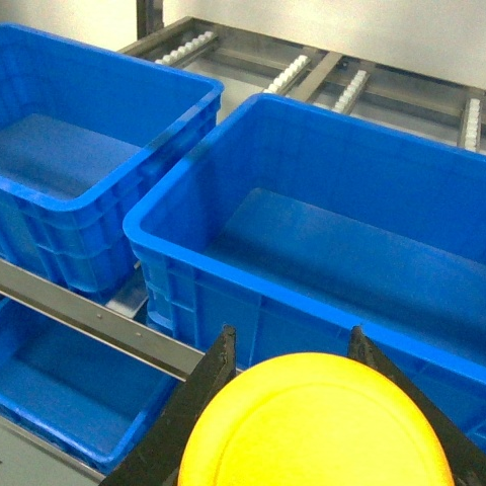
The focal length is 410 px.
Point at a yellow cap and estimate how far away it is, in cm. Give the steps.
Pixel: (314, 419)
Endpoints: (199, 419), (425, 419)
Size in pixels = 425 − 199 = 226 px
Physical size ≈ 3.6 cm
Distance from the camera = focal length × physical size / size in pixels = 410 × 3.6 / 226 = 6.5 cm
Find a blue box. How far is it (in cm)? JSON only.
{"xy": [49, 131], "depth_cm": 72.3}
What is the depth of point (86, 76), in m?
0.66
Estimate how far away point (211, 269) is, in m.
0.33
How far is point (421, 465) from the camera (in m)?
0.06
